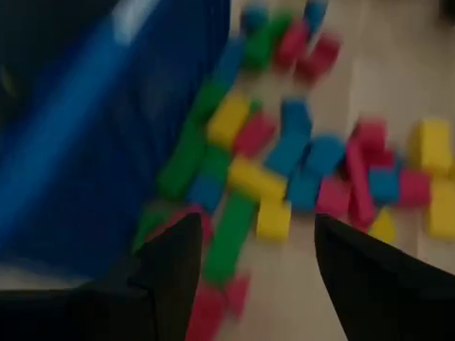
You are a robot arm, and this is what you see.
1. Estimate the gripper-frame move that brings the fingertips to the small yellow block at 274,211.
right: 29 mm, down: 81 mm, forward: 170 mm
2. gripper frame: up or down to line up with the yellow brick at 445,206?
down
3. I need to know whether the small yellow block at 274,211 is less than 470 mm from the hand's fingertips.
yes
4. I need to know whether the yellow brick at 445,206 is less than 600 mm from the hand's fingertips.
yes
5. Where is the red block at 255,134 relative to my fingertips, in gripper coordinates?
right: 14 mm, down: 23 mm, forward: 249 mm
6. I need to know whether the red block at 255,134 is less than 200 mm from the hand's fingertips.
no
